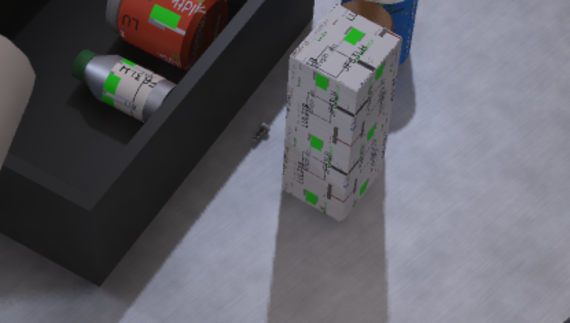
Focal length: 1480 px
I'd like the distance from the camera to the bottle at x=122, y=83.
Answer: Approximately 1.40 metres.
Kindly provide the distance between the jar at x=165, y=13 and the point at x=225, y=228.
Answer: Approximately 0.22 metres.
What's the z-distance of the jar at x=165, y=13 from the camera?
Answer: Approximately 1.41 metres.
